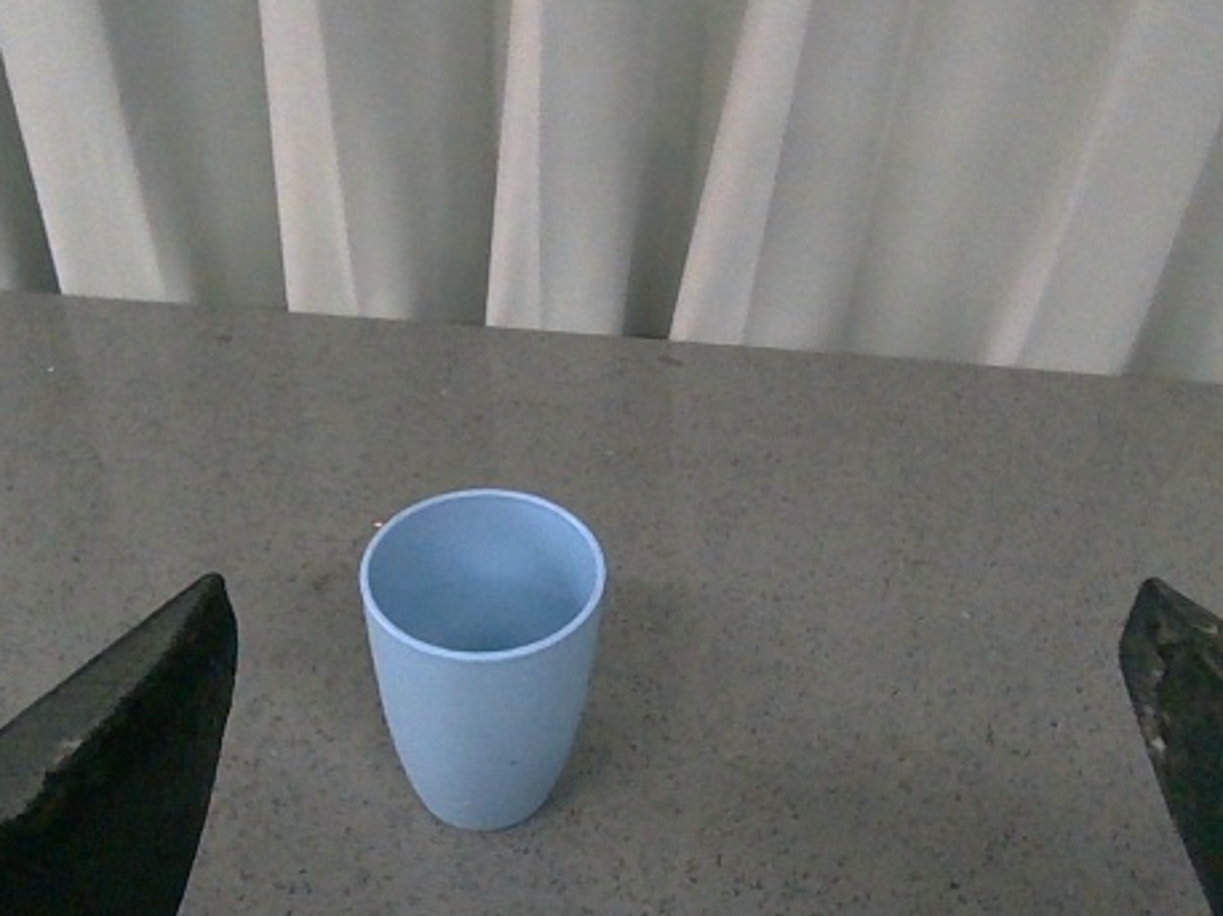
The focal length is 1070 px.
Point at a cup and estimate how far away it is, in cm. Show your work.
Location: (484, 578)
Edges: (483, 490), (483, 829)
Apparent size = 829 - 490 = 339 px
Real size ~ 11.7 cm
Distance = focal length * real size / apparent size = 1070 * 11.7 / 339 = 36.9 cm
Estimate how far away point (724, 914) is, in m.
0.350
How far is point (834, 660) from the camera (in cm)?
45.1
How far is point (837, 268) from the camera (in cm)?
64.6
